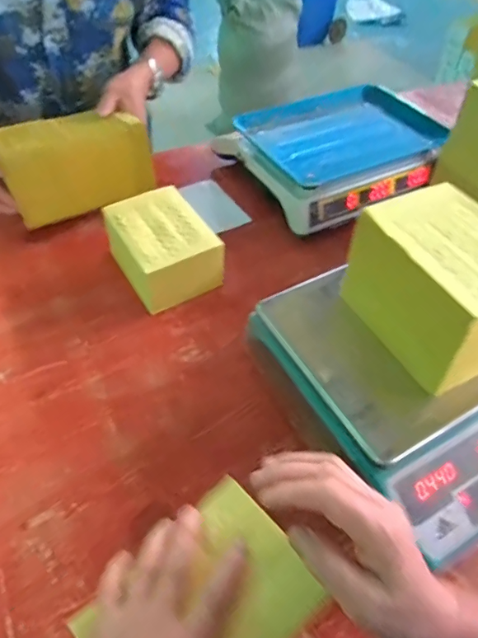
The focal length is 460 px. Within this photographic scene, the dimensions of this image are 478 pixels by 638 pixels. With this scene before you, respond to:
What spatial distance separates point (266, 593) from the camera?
35.3 cm

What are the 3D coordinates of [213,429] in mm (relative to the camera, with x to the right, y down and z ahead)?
(-30, 132, 548)

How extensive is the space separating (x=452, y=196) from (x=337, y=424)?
10.52 inches

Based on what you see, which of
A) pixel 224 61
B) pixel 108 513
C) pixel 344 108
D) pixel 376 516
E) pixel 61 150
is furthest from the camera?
pixel 224 61

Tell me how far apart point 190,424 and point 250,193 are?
0.470m

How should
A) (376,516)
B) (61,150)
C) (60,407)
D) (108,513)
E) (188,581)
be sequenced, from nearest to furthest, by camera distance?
(376,516) < (188,581) < (108,513) < (60,407) < (61,150)

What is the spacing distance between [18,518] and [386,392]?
0.425 meters

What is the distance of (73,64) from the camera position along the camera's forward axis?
842 mm

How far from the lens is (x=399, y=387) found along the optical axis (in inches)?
20.68

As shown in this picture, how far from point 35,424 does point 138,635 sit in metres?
0.304

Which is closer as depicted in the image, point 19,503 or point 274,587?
point 274,587

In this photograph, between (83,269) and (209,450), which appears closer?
(209,450)

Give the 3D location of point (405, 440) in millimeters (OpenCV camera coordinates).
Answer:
(192, 140, 531)

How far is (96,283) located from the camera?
27.34 inches

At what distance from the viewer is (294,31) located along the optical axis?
2.123 meters

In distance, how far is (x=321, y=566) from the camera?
0.288 metres

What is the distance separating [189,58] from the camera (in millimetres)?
899

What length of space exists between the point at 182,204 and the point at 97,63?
15.81 inches

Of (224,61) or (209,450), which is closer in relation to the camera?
(209,450)

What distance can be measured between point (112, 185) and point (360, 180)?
0.409m

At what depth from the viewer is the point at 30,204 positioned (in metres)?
0.673

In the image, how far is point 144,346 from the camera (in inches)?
24.41

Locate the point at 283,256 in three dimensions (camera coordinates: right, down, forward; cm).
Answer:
(7.2, -10.2, 75.5)
